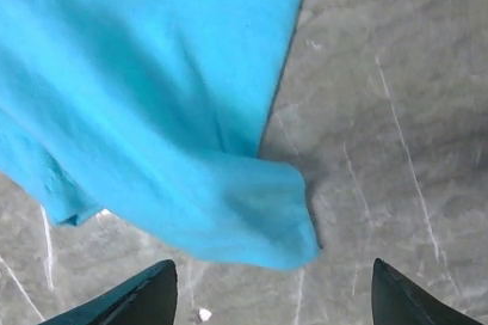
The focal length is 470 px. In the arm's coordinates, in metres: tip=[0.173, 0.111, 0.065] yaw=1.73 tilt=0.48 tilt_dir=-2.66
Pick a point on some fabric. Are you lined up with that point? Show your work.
Fabric: at (105, 63)
Spot straight below the gripper: (297, 210)
Offset right in the picture: about -0.071 m
Offset up in the picture: about 0.059 m
Picture right, in the arm's axes = (cos(yaw), sin(yaw)) = (cos(1.73), sin(1.73)) = (-0.159, 0.987)
Picture up, in the arm's axes = (-sin(yaw), cos(yaw)) = (-0.987, -0.159)
Move = offset right * picture right + offset up * picture up = -0.071 * (-0.159, 0.987) + 0.059 * (-0.987, -0.159) = (-0.047, -0.079) m
Target = tip + move = (0.173, 0.111) + (-0.047, -0.079) = (0.126, 0.032) m
Distance to move = sqrt((-0.047)^2 + (-0.079)^2) = 0.092 m
Lined up (within 0.02 m)? 0.092 >= 0.02, so no
